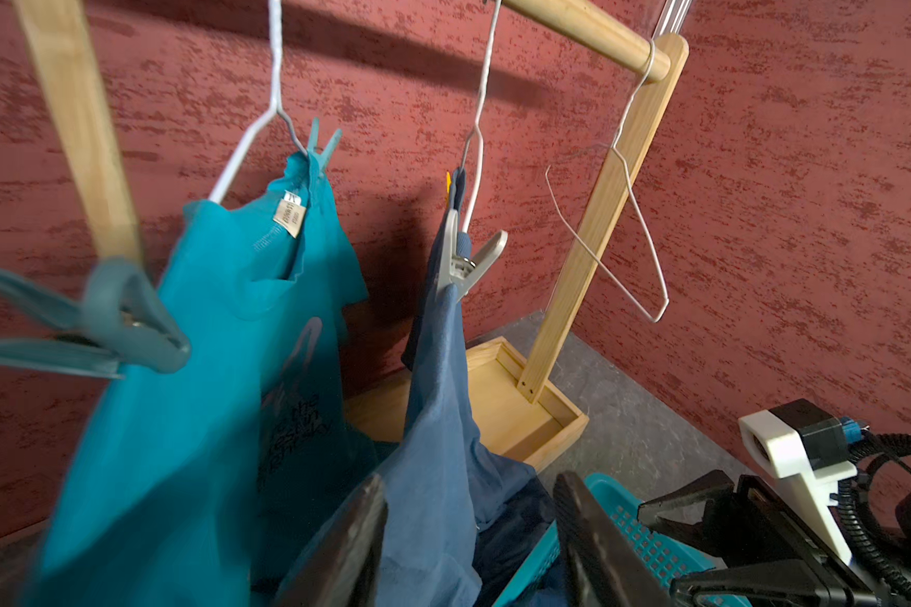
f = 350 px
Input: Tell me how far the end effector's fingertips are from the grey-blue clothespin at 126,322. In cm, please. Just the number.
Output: 9.2
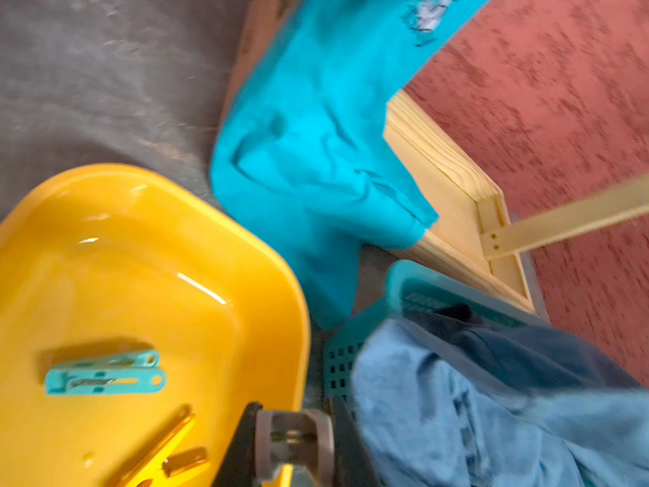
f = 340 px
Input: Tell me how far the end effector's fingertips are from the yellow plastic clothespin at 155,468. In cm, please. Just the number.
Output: 13.3
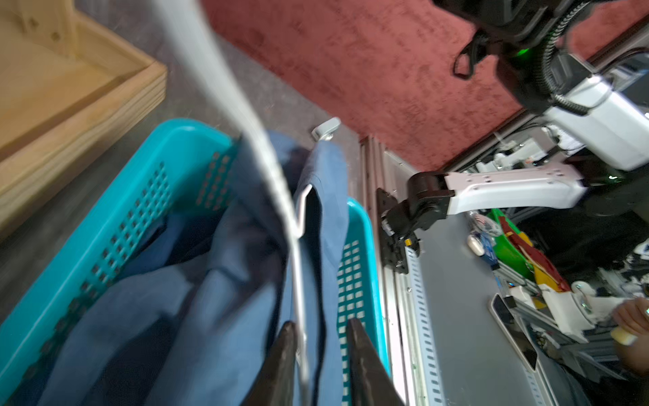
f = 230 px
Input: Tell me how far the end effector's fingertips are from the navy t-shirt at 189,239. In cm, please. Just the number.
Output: 18.2
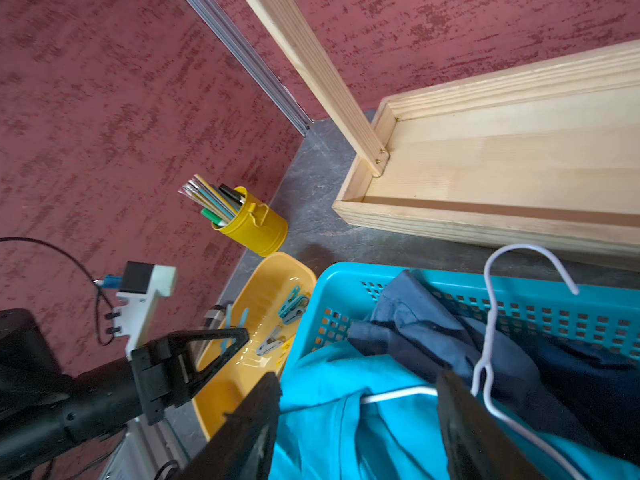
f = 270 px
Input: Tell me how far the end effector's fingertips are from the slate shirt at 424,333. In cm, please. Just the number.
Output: 15.2
